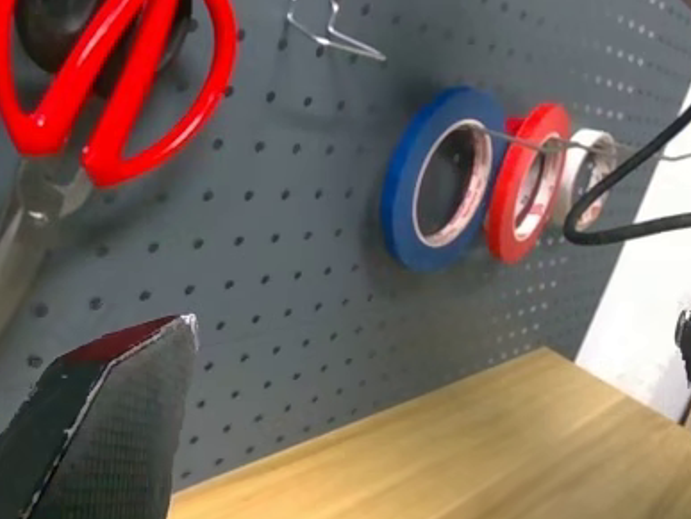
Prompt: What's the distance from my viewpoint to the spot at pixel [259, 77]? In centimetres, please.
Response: 30.7 cm.

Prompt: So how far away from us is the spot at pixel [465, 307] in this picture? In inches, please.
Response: 21.8 in.

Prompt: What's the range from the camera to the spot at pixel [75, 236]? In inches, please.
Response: 10.8 in.

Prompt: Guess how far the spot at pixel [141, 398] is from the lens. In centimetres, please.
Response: 8.5 cm.

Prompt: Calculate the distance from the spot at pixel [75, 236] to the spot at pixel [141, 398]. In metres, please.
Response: 0.207 m.

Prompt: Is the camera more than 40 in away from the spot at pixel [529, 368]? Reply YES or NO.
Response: NO.

